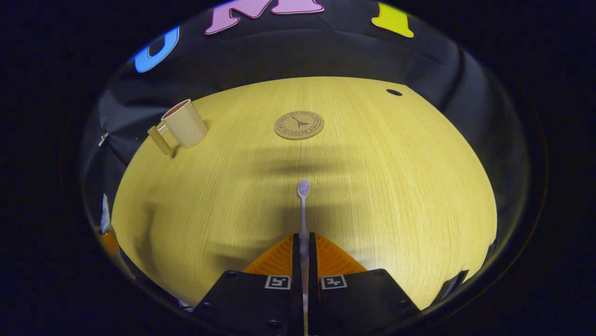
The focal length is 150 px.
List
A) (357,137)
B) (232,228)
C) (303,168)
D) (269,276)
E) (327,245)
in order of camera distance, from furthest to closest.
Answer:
1. (357,137)
2. (303,168)
3. (232,228)
4. (327,245)
5. (269,276)

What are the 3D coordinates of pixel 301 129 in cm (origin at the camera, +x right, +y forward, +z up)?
(0.4, 26.3, 8.9)

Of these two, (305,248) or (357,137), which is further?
(357,137)

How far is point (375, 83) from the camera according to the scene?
0.40 m

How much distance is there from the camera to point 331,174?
201mm

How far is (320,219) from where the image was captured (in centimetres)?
16.5

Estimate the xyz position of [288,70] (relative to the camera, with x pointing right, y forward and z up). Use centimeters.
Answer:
(-3.5, 41.8, 41.3)

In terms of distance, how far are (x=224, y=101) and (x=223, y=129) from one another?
21.0 centimetres

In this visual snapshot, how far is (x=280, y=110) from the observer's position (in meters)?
0.31

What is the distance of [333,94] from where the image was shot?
34.5cm

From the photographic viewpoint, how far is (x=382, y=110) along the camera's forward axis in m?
0.29

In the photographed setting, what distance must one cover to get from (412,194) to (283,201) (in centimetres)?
18.0

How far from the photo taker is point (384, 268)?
0.12 meters

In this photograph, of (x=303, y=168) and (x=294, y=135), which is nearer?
(x=303, y=168)

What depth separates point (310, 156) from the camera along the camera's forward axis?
0.22 meters

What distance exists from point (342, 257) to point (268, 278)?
0.06 meters

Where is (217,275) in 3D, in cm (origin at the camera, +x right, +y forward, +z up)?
(-10.4, 12.5, -14.9)

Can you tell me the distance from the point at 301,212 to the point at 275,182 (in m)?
0.06

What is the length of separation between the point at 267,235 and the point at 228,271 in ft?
0.31

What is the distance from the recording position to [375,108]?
291mm

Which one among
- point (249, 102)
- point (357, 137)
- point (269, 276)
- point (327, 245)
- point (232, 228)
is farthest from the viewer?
point (249, 102)

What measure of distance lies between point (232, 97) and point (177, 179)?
0.36m

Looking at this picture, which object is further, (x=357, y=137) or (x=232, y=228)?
(x=357, y=137)
